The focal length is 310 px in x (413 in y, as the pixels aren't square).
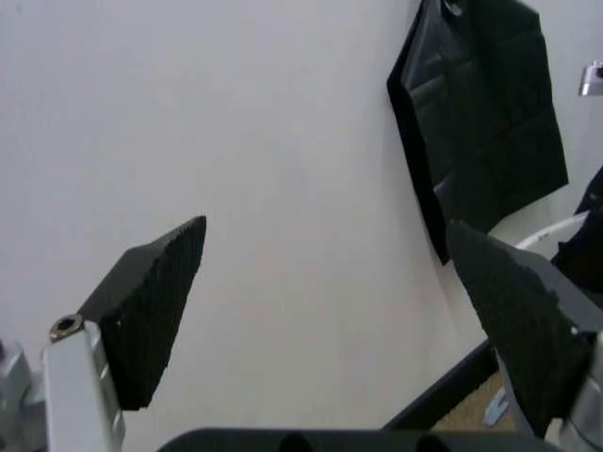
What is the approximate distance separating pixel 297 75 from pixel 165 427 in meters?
0.430

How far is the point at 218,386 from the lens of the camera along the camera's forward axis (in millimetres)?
445

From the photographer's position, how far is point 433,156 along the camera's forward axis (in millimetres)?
508

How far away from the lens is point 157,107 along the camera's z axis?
0.412 meters

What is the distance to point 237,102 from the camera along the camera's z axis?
1.461 ft

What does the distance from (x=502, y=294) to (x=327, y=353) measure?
425 millimetres

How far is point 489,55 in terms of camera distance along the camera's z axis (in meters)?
0.546

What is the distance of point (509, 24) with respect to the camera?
0.549 metres

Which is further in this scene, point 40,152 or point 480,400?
point 480,400

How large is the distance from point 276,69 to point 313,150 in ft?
0.351

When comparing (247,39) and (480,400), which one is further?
(480,400)

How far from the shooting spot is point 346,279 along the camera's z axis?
1.657 ft

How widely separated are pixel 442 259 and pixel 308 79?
0.330 metres

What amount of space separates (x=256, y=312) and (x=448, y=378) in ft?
1.256

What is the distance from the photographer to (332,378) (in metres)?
0.502

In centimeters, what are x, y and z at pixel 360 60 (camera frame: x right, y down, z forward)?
(9.9, -20.7, 50.5)

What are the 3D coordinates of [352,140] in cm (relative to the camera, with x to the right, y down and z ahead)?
(8.7, -10.7, 50.4)

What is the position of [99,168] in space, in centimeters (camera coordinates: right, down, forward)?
(-26.0, -5.8, 39.2)

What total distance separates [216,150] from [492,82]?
1.628 feet

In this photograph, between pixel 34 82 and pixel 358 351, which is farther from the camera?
pixel 358 351

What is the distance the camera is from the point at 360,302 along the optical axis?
0.514 m
